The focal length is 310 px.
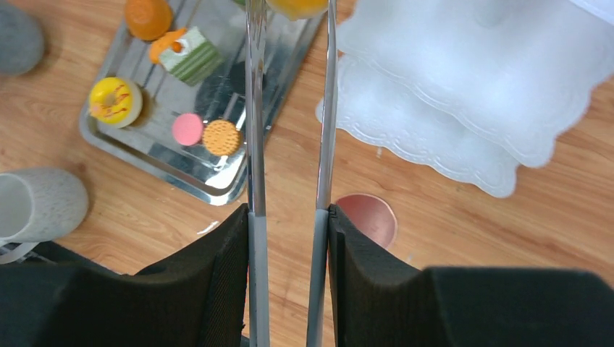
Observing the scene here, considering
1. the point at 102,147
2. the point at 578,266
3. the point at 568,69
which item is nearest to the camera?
the point at 568,69

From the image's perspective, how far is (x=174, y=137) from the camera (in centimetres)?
41.9

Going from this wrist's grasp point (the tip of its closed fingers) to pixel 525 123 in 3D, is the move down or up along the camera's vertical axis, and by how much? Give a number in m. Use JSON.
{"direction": "up", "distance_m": 0.057}

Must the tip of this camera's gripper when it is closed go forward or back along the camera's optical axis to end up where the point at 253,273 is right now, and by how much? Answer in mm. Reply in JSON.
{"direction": "back", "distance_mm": 22}

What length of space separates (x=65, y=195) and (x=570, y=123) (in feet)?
1.725

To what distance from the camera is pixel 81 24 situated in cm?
45.3

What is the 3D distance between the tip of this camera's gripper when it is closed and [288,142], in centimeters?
26.6

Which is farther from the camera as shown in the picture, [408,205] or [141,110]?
[141,110]

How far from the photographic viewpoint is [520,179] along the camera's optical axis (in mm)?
374

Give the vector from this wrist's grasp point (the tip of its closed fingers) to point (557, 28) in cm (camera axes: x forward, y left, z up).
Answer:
(9.0, -20.2, 13.1)

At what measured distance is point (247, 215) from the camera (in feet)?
0.422

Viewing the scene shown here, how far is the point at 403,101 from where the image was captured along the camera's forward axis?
15.36 inches

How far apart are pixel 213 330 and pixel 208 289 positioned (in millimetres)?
12

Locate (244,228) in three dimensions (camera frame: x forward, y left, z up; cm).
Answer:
(11.6, 2.2, -2.1)

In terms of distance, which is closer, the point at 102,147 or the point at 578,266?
the point at 578,266

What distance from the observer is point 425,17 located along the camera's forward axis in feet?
0.836

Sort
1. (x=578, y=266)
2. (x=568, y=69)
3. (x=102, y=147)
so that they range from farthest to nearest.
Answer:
(x=102, y=147) → (x=578, y=266) → (x=568, y=69)

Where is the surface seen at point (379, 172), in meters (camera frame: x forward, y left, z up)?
(0.393, -0.094, -0.001)

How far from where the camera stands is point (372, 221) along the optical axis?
39.1 centimetres

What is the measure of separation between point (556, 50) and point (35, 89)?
63.4 cm

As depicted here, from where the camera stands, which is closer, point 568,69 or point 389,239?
point 568,69

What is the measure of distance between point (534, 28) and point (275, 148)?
0.945ft

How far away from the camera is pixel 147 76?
17.19 inches

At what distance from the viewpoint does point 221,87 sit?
1.385ft

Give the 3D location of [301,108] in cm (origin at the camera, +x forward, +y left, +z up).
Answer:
(40.8, 0.3, 8.2)

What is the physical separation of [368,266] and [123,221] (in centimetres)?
44.8

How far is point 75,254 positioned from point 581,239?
2.160 feet
